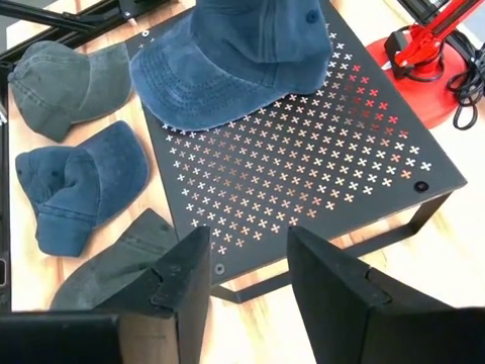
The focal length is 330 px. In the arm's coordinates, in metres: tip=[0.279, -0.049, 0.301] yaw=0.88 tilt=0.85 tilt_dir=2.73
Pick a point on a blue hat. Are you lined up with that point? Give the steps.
Blue hat: at (241, 54)
Spot straight below the gripper: (314, 308)
Error right in the picture ≈ -0.026 m
Error up in the picture ≈ 0.194 m
Picture right, in the arm's axes = (cos(yaw), sin(yaw)) = (cos(0.88), sin(0.88)) = (0.637, 0.771)
Picture up, in the arm's axes = (-sin(yaw), cos(yaw)) = (-0.771, 0.637)
Move = error right × picture right + error up × picture up = -0.026 × (0.637, 0.771) + 0.194 × (-0.771, 0.637) = (-0.166, 0.104) m
Goal = tip + move = (0.279, -0.049) + (-0.166, 0.104) = (0.113, 0.055) m
Distance to move = √((-0.166)² + 0.104²) = 0.196 m
Lined up (within 0.02 m)? 0.196 ≥ 0.02, so no
